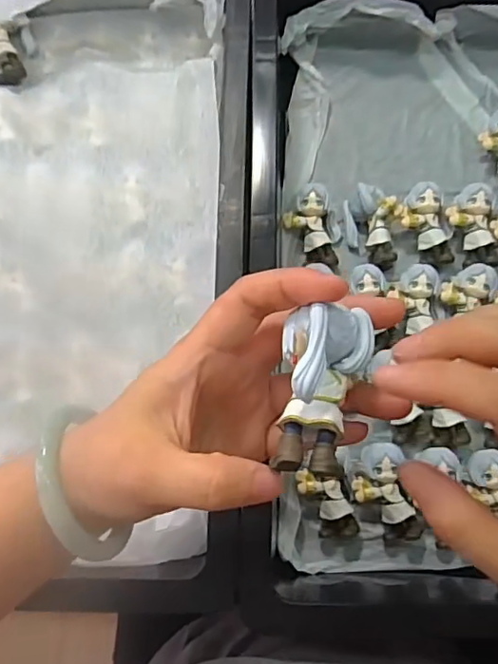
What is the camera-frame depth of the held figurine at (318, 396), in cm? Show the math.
Edges: (334, 302), (318, 477)
True size across the view ≈ 5.9 cm
Size in the image = √((334 - 318)² + (477 - 302)²) = 176 px
Focal length ≈ 550 px
Depth = focal length × true size / size in the image = 550 × 5.9 / 176 = 18.4 cm
